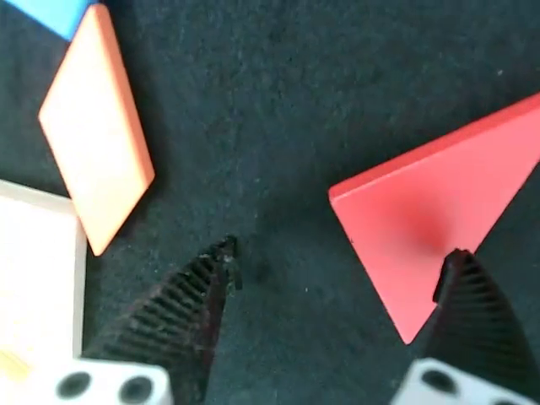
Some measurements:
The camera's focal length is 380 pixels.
[INFO] point (356, 28) z-depth (m): 0.101
[INFO] camera depth of point (465, 110) (m): 0.110
[INFO] depth of point (329, 41) (m): 0.103
[INFO] depth of point (94, 67) (m): 0.102
[INFO] nearer the camera, point (258, 244) or point (363, 367): point (258, 244)
[INFO] range to point (450, 326) (m): 0.086
[INFO] d(point (329, 41), point (450, 326)) (m): 0.076
[INFO] dist point (258, 244) to point (363, 367) (m): 0.076
